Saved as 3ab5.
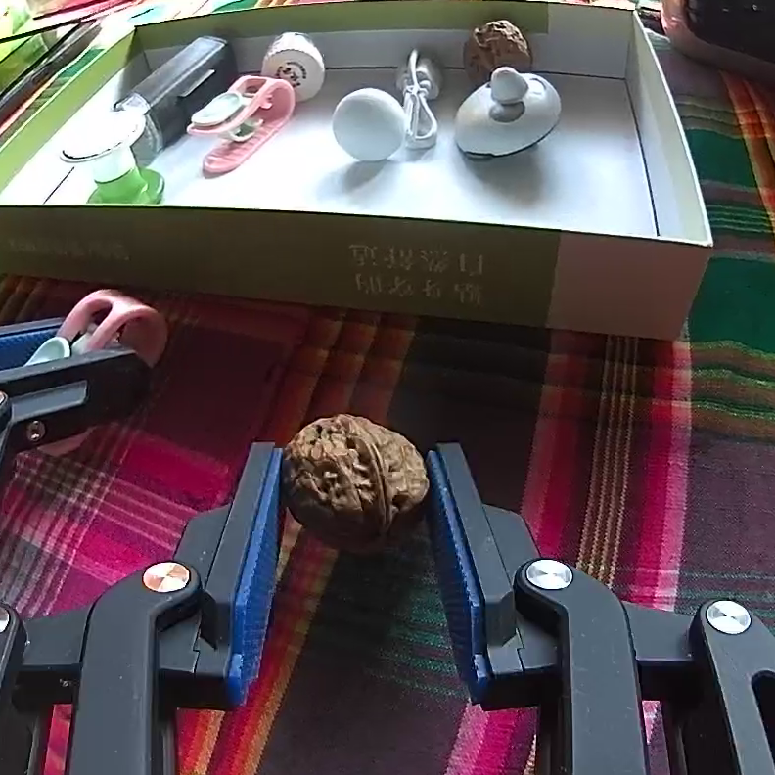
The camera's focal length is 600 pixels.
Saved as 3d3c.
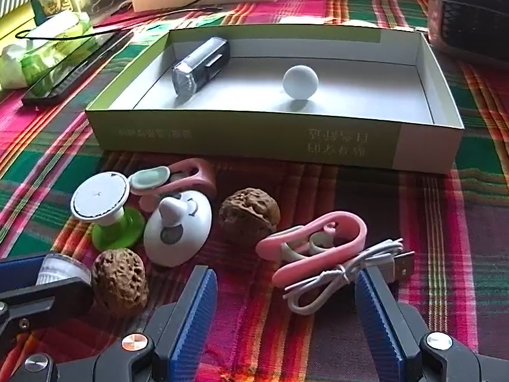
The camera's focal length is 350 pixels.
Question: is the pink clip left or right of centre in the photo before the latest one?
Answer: Left

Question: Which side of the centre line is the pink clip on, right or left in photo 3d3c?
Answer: Right

